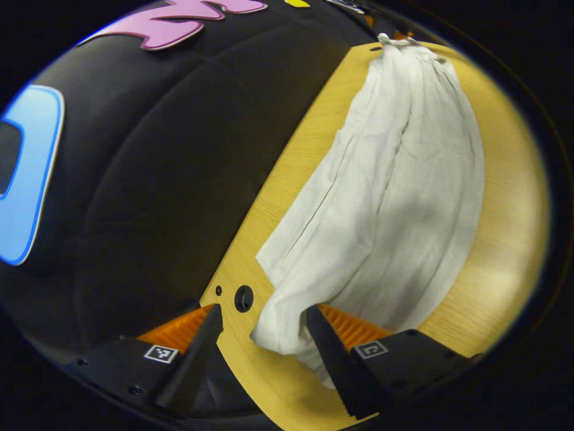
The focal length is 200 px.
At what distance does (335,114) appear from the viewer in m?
0.321

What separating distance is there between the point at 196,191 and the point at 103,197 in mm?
150

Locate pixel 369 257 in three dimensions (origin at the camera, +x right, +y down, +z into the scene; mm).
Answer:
(88, 49, 184)

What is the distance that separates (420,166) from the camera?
0.569 feet

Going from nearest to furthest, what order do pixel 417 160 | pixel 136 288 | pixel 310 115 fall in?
pixel 417 160
pixel 136 288
pixel 310 115

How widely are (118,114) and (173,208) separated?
185 millimetres

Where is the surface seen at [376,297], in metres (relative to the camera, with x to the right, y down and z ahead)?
(0.091, 0.089, 0.159)

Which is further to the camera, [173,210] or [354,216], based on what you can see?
[173,210]

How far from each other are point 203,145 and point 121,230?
19.4 centimetres

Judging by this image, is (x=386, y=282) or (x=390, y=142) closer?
(x=386, y=282)

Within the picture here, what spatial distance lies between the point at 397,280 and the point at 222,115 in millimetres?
336

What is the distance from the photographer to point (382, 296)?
15.4 cm

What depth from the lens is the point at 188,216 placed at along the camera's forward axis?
28.4 centimetres

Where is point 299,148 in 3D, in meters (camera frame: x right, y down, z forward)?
(0.028, -0.150, 0.356)

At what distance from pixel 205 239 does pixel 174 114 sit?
0.252 m

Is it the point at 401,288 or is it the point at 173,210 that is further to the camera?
the point at 173,210

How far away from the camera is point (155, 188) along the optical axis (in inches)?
8.78

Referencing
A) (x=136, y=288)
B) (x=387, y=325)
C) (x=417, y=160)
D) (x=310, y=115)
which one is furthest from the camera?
(x=310, y=115)

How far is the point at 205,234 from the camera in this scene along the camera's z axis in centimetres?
32.5

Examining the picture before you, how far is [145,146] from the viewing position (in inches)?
7.37

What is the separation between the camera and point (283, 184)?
13.62 inches

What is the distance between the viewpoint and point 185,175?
0.252m

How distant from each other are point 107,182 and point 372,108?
420 mm
